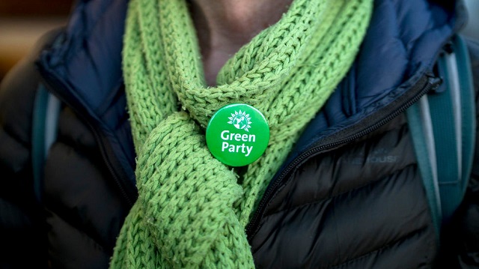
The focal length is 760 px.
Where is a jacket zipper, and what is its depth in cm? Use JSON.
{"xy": [345, 138], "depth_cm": 65.7}
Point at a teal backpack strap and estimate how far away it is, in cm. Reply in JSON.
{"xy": [445, 133], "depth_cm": 67.4}
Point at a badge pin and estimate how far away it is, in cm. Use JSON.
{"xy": [237, 134], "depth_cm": 66.3}
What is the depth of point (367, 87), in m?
0.68
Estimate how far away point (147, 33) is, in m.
0.76
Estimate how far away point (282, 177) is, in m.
0.66
